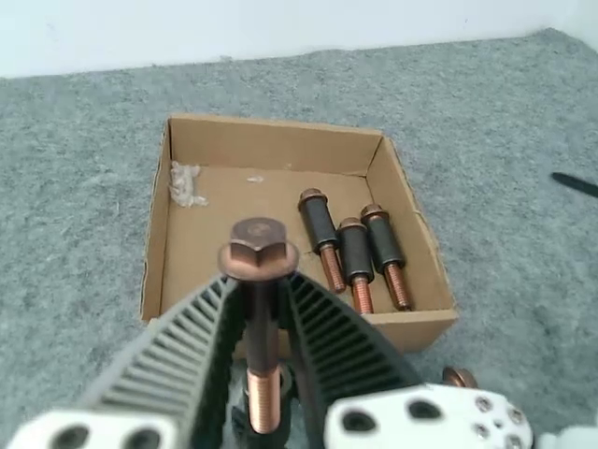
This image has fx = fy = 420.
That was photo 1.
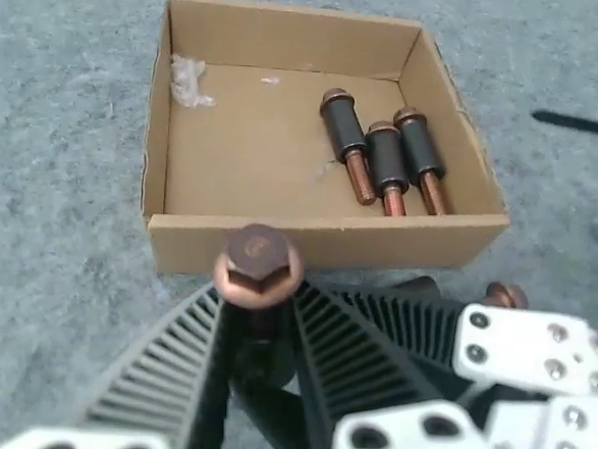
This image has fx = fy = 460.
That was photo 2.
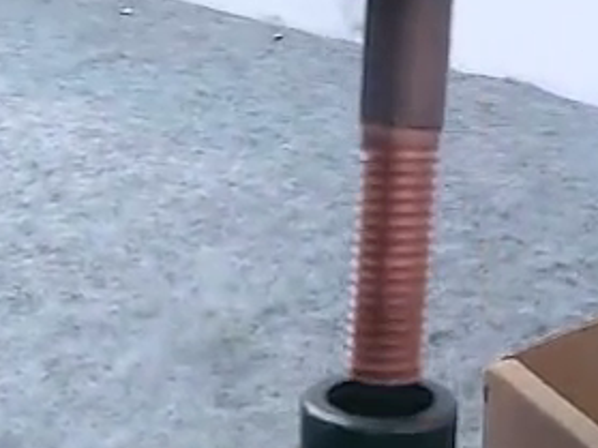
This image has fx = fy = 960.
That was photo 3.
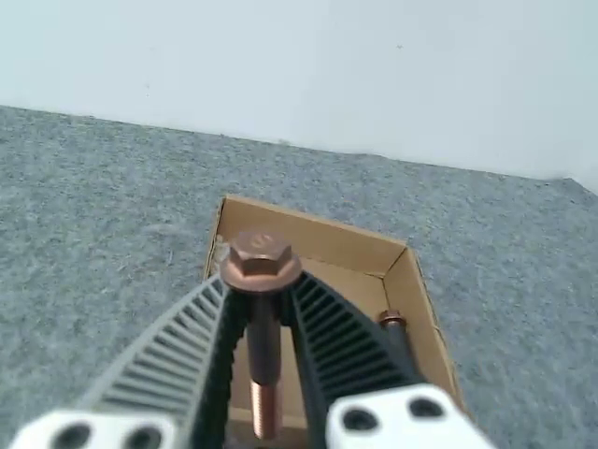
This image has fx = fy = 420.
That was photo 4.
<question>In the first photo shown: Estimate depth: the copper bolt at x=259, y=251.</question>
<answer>Depth: 10.2 cm.</answer>
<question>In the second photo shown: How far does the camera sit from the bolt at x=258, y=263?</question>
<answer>The bolt at x=258, y=263 sits about 10.4 cm away.</answer>
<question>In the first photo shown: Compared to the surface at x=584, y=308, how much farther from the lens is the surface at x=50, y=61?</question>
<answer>About 9.1 cm further away.</answer>
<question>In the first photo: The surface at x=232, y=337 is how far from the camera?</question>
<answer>I'd say 10.2 cm.</answer>
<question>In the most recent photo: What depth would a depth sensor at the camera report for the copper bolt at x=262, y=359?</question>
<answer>12.8 cm from the camera.</answer>
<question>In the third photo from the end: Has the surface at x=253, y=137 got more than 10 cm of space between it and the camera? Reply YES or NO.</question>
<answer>YES</answer>
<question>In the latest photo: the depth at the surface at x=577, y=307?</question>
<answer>42.3 cm from the camera.</answer>
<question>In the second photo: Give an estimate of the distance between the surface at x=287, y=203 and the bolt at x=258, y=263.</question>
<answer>Looks like 13.4 cm.</answer>
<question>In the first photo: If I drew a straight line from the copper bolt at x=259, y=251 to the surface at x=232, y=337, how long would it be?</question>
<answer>2.2 cm or so.</answer>
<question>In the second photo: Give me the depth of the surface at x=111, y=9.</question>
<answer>It's about 32.5 cm away.</answer>
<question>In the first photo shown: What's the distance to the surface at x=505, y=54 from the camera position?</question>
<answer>54.5 cm.</answer>
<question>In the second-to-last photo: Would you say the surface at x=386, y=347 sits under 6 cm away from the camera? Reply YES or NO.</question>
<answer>NO</answer>
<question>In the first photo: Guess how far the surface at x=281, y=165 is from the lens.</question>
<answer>Looks like 31.7 cm.</answer>
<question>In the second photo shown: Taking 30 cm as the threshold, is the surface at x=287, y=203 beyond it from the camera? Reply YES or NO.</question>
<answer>NO</answer>
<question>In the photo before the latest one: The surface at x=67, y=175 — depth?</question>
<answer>Depth: 35.1 cm.</answer>
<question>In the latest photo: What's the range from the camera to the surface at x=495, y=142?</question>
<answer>It's roughly 57.2 cm from the lens.</answer>
